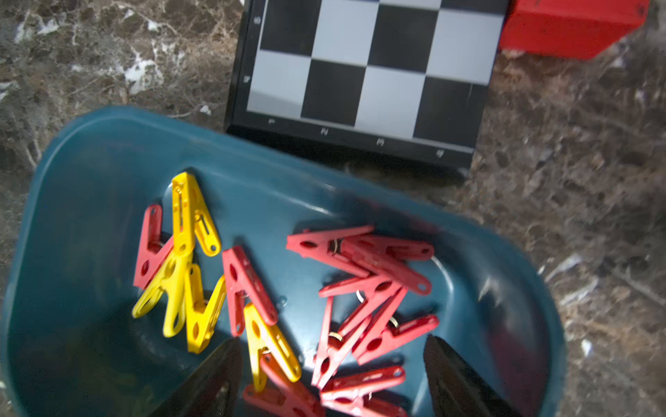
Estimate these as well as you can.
Which direction, right or left, gets the checkered board at (364, 74) over to the red clothespin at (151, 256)?
A: right B: left
Answer: B
The gripper should steer clear of the checkered board at (364, 74). Does that mean moving down or up in the image?
A: up B: down
Answer: B
Which horizontal direction does the yellow pin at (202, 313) take toward the checkered board at (364, 74) in this image, right or left?
A: right B: left
Answer: A
